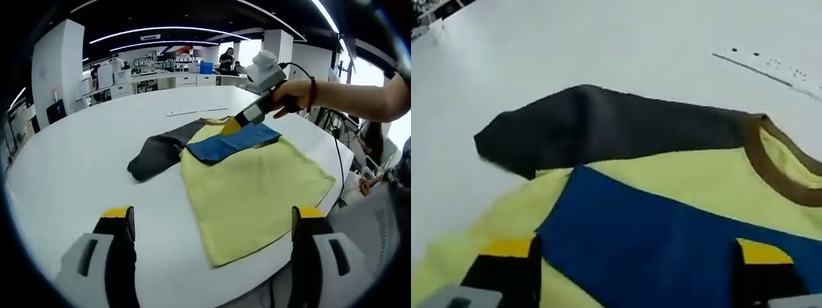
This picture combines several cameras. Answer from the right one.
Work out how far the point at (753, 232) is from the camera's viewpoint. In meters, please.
Its depth is about 0.16 m.
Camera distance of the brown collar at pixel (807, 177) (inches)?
Roughly 7 in from the viewpoint.
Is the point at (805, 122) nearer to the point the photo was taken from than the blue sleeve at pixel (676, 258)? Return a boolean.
False
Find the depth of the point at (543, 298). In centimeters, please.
Looks like 16 cm.
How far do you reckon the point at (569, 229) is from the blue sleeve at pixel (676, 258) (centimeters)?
Roughly 8 cm.
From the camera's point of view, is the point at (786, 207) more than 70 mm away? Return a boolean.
True
